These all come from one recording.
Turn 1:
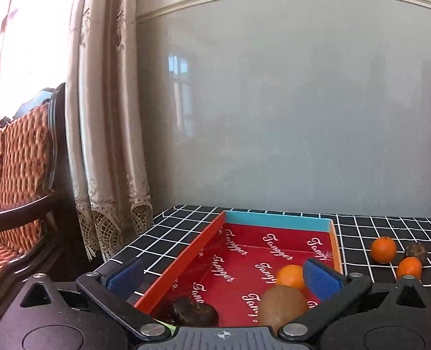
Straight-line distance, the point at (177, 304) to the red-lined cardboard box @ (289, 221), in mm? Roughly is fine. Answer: ~212 mm.
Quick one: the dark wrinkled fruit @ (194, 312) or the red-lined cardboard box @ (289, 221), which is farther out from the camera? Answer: The red-lined cardboard box.
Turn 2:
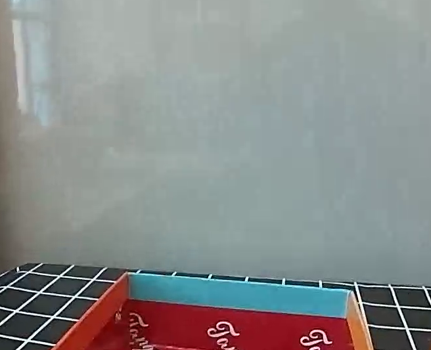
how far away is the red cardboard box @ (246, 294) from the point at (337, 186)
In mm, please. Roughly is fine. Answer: ~233 mm.
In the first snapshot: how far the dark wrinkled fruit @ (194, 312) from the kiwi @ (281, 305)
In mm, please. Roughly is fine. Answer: ~82 mm.
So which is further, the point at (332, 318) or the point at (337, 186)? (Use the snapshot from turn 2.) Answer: The point at (337, 186).
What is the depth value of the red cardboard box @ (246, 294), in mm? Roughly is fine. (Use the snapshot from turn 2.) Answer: ~346 mm.
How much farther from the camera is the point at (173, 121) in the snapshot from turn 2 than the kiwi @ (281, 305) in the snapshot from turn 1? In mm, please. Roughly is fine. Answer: 369 mm.
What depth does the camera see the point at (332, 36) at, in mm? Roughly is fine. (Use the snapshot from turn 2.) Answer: ~517 mm.
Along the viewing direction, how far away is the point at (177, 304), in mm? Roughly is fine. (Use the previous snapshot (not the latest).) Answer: ~201 mm.
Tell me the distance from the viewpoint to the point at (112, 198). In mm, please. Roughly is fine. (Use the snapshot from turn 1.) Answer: ~574 mm.
